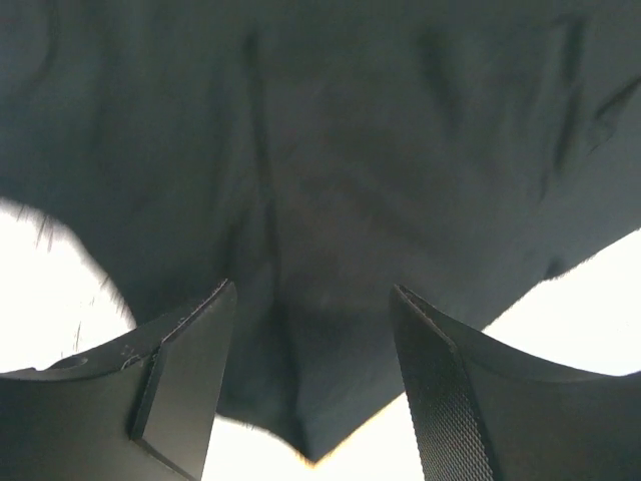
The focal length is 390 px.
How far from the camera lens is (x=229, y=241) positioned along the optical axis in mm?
195

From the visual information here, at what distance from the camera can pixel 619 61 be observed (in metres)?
0.220

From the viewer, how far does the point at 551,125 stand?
8.75 inches

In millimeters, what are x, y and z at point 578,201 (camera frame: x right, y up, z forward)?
(168, 27, 246)

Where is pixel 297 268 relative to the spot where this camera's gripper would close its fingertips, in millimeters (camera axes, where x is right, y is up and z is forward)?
(-6, 5, 58)

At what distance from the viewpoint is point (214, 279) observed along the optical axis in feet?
0.655

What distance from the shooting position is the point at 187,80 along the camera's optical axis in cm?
16.8

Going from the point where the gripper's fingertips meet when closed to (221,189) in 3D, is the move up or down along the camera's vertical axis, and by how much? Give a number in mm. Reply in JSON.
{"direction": "up", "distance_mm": 44}

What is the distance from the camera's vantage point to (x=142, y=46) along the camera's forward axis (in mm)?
160

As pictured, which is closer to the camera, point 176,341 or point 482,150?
point 176,341

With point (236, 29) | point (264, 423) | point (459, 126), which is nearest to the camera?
point (236, 29)

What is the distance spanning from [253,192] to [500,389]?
0.149 meters

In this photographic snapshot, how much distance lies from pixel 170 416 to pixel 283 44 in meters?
0.154

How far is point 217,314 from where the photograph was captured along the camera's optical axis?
0.426ft

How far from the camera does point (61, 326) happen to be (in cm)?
18.7

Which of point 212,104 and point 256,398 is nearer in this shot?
point 212,104

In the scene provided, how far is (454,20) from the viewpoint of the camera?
189 mm

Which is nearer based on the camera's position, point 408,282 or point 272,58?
point 272,58

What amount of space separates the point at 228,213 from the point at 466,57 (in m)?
0.143

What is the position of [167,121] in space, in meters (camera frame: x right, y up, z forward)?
(-0.064, 0.054, 0.171)

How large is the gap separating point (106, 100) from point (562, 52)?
230 mm

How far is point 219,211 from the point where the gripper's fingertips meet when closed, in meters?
0.068

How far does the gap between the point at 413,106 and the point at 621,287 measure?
21.8 centimetres

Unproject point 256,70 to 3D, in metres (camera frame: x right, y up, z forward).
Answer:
(-0.025, 0.077, 0.173)

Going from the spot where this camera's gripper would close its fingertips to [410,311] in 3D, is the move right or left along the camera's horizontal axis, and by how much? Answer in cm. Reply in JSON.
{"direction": "right", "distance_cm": 3.1}

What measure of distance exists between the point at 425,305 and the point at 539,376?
0.054 m

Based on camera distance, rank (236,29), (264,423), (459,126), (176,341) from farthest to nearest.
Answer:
(264,423) > (459,126) > (236,29) > (176,341)
